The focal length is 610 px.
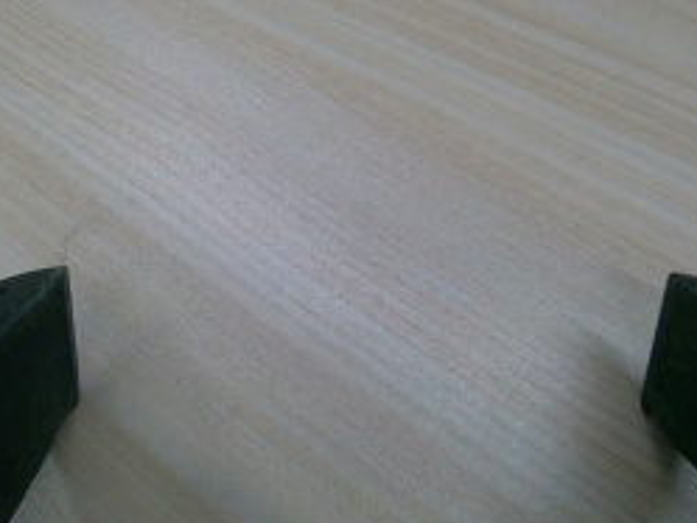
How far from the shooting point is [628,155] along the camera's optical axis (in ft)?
0.408

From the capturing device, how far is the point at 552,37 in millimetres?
138

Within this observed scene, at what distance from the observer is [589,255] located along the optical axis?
114mm

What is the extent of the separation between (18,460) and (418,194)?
80mm

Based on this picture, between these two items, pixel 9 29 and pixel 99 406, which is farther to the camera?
pixel 9 29

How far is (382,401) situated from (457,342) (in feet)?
0.055

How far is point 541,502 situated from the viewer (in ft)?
0.311

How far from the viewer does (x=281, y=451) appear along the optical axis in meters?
0.095

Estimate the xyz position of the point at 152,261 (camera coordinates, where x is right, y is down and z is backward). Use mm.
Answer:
(-35, 0, -108)

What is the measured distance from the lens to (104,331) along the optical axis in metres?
0.101

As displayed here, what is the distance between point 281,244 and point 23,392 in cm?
5.5

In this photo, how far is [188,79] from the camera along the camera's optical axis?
12.6 centimetres

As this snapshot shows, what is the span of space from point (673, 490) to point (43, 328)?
0.093 metres

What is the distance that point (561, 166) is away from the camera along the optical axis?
12.2 cm

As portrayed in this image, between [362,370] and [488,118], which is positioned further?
[488,118]

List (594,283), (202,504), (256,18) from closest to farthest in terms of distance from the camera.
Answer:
(202,504), (594,283), (256,18)

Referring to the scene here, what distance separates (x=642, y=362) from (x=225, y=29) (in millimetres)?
106

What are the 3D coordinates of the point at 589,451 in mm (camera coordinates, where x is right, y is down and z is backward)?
(37, 30, -99)

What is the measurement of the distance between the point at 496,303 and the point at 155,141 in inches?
2.85

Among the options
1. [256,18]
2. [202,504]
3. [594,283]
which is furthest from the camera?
[256,18]

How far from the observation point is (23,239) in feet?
0.354

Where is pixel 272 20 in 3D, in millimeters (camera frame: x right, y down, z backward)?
(-17, -54, -135)

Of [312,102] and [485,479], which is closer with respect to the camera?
[485,479]
